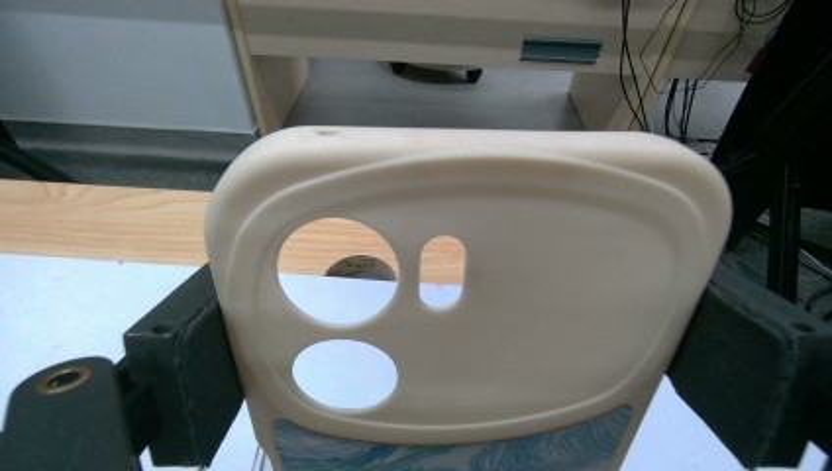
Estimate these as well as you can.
Depth to the cream-coloured plastic phone case, please. A rough figure will do. Say it as you would aloud.
seven centimetres

The cream-coloured plastic phone case: how wide? A rough figure will do. Say it as you would aloud.
eight centimetres

